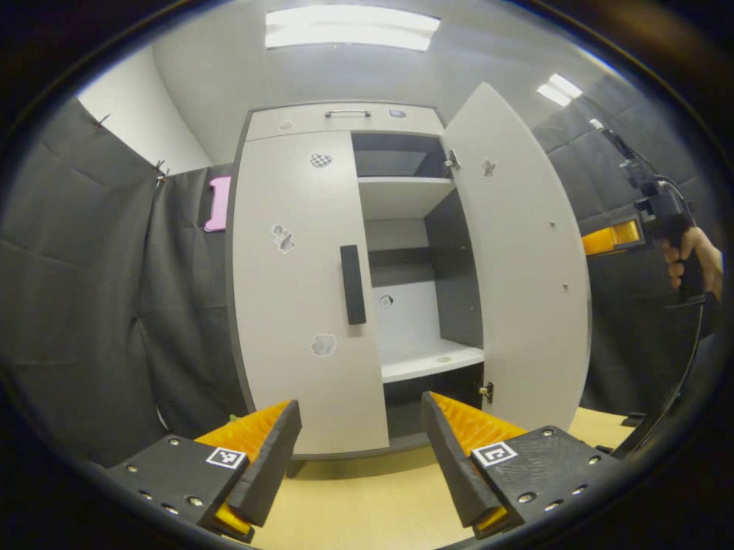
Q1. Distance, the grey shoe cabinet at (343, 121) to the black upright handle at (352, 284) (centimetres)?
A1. About 47.7 cm, straight-line.

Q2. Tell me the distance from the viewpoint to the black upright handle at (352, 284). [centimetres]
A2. The depth is 41.1 cm.

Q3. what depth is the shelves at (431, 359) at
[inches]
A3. Estimated at 21.5 in.

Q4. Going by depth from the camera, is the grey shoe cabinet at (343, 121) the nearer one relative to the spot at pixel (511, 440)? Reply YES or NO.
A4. NO.

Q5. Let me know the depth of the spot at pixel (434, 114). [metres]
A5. 0.518 m or so.

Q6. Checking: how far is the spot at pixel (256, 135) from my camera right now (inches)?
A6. It's about 19.2 in away.

